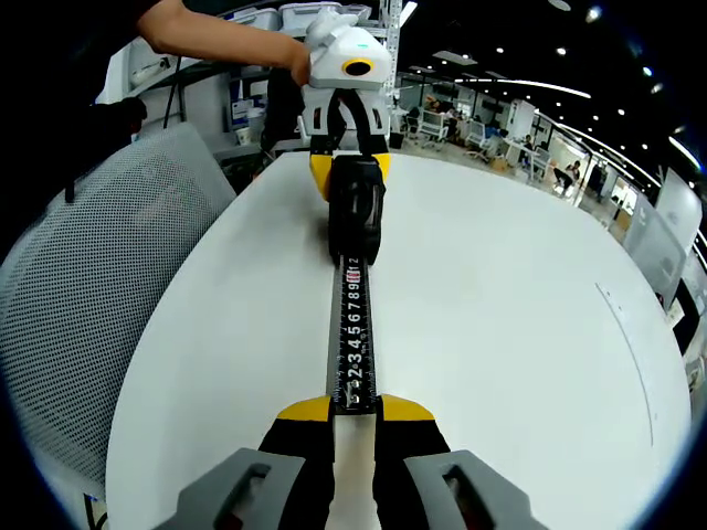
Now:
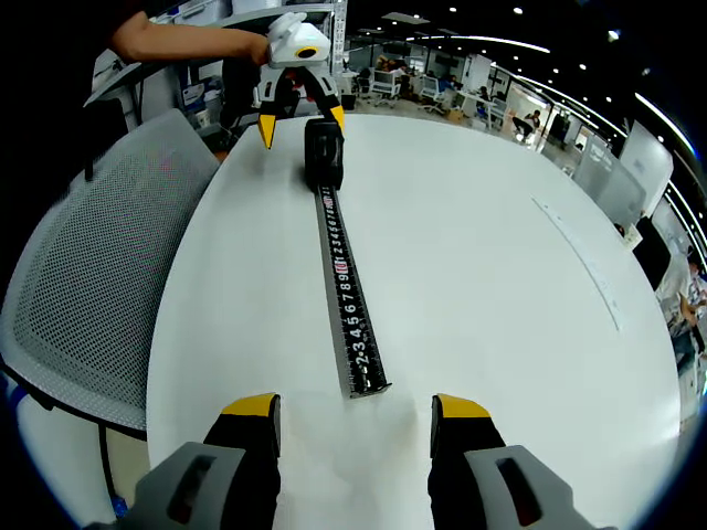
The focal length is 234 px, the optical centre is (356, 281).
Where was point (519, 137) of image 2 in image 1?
[559, 189]
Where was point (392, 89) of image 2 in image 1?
[440, 132]
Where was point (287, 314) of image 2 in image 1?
hidden
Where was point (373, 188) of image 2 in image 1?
[418, 265]
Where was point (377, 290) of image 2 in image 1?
hidden
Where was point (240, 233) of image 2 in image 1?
[227, 309]
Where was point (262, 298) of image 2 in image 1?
[234, 425]
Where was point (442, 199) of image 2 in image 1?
[504, 289]
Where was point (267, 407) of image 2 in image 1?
on the gripper
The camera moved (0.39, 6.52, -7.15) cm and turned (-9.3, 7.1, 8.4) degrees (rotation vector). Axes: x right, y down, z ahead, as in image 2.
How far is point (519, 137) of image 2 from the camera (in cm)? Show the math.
Same point in image 1: (559, 189)
Lens distortion: too large to triangulate
Depth ≈ 311.9 cm
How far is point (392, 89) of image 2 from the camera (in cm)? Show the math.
Same point in image 1: (440, 132)
Lens distortion: too large to triangulate
Depth ≈ 354.9 cm
